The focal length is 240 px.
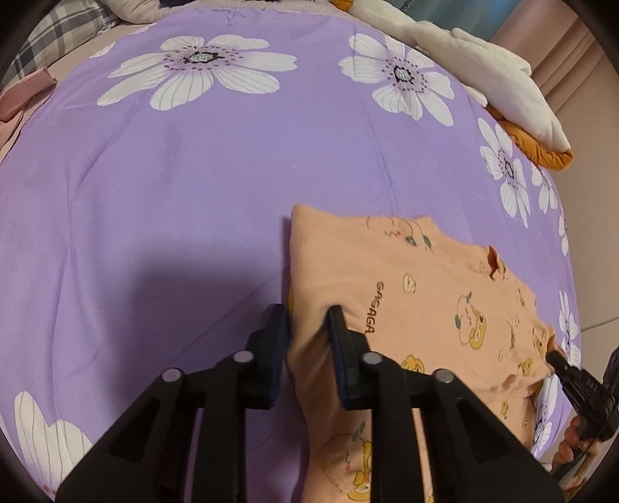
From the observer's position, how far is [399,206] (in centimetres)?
19.1

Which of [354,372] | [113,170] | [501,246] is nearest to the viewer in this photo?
[354,372]

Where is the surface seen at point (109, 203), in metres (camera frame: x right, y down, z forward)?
(-0.123, -0.031, 0.105)

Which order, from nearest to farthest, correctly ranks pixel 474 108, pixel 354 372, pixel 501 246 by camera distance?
pixel 354 372 → pixel 501 246 → pixel 474 108

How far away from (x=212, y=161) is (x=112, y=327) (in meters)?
0.120

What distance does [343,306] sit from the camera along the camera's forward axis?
4.78 inches

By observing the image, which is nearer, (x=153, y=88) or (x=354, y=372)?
(x=354, y=372)

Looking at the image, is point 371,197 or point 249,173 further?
point 371,197

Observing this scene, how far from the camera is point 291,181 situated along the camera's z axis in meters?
0.160

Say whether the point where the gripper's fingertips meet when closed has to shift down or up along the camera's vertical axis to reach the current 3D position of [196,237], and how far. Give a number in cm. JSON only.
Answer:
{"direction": "up", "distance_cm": 4.4}

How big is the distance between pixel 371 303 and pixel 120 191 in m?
0.169

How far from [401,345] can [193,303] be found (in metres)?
0.118

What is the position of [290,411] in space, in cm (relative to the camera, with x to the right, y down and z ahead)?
(-1.0, 7.9, 10.0)

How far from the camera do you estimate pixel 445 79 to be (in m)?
0.324

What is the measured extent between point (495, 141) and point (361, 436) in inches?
21.88

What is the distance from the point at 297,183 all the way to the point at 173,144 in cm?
9.7

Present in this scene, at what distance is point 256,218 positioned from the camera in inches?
5.43

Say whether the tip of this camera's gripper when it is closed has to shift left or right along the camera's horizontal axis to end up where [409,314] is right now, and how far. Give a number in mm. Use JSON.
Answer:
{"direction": "right", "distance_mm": 63}

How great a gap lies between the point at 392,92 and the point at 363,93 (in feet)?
0.205

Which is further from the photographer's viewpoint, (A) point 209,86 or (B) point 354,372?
(A) point 209,86

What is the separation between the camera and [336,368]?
8.0cm

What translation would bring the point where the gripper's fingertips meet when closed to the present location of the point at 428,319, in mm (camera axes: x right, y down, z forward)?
(80, 10, 12)

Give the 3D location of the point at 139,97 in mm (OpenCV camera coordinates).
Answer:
(-162, -148, 144)

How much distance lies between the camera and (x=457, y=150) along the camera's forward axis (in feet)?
0.939

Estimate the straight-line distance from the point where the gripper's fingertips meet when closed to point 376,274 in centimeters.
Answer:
4.7

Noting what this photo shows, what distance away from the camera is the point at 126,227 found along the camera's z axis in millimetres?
105

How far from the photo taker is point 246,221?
0.135 m
